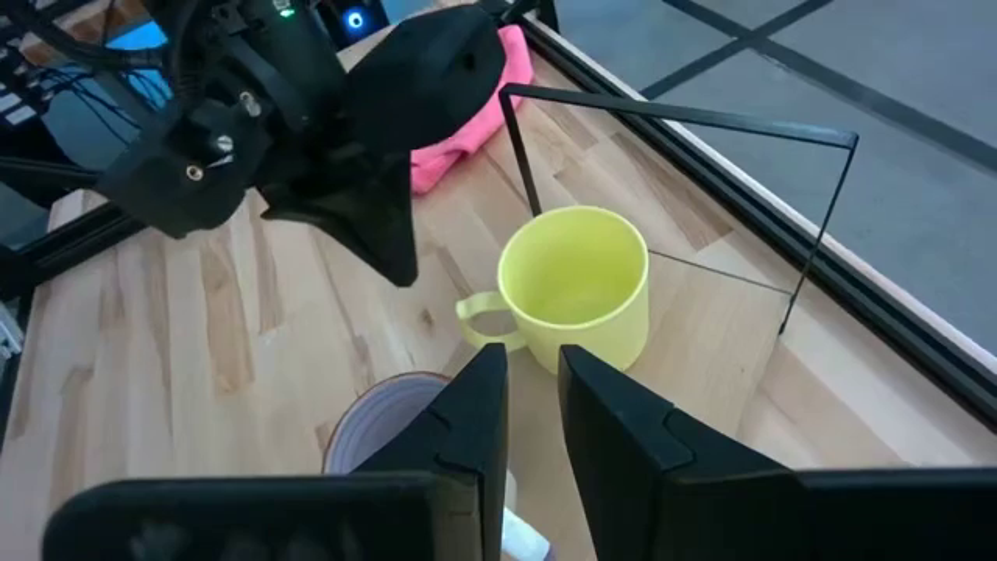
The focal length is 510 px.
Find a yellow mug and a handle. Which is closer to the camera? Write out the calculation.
Yellow mug: pixel (572, 264), depth ≈ 35.0 cm
Handle: pixel (483, 303), depth ≈ 31.0 cm
Compare the depths: 31.0 < 35.0
Closer: handle
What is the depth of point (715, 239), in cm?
43.3
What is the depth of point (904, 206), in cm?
133.1
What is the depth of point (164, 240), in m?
0.650
